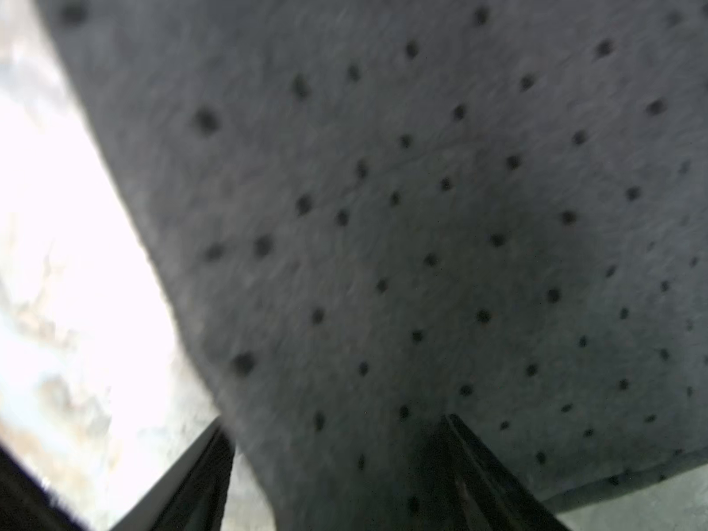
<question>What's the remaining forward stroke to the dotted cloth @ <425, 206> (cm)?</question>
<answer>Roughly 3 cm</answer>
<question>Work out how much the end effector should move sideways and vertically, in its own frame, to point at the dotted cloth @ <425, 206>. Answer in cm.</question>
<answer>3 cm to the right and 6 cm up</answer>
